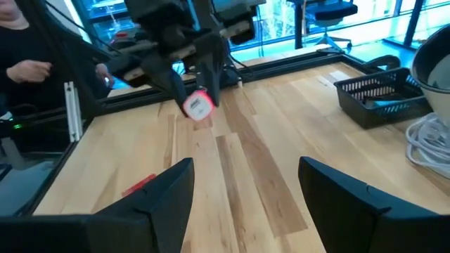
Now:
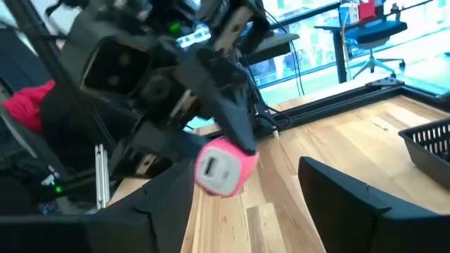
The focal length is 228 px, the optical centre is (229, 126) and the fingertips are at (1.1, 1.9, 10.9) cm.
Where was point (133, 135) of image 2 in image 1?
[143, 56]
